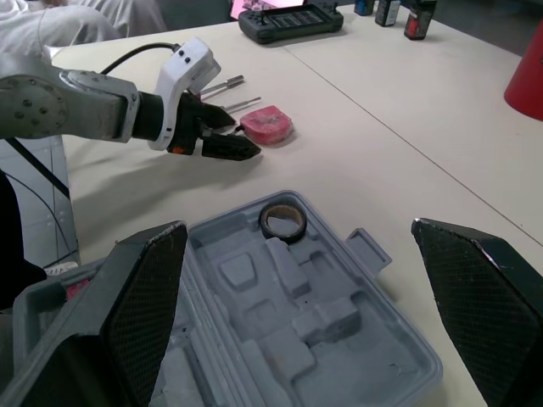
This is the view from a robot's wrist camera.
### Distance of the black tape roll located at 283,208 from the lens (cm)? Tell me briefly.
Along the camera's viewing axis, the black tape roll located at 283,208 is 32 centimeters out.

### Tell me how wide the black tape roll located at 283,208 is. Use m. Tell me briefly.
For the black tape roll located at 283,208, the width is 0.04 meters.

